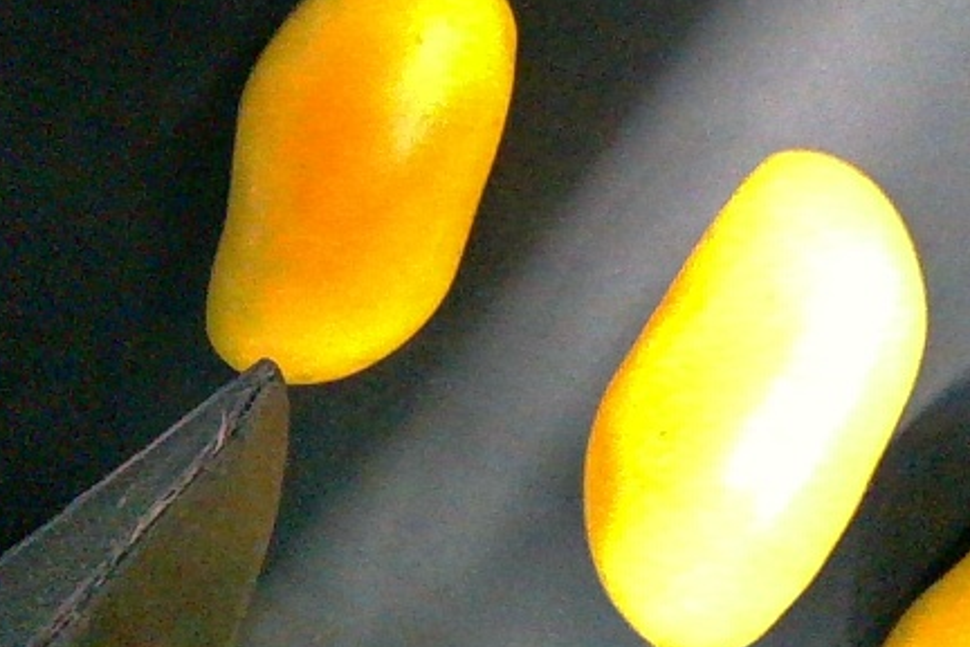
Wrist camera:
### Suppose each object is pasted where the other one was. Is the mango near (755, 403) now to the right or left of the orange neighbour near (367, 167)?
left

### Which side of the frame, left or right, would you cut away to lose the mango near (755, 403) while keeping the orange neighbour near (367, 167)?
right

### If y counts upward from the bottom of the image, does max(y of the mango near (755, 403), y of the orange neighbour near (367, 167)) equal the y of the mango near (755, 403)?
no

